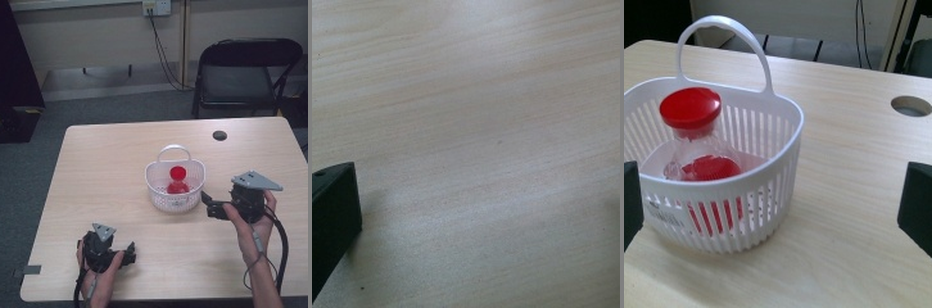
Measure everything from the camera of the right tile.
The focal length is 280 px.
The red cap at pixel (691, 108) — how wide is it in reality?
~42 millimetres
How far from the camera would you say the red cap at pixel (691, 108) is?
~190 millimetres
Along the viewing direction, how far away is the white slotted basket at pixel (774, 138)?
~250 millimetres
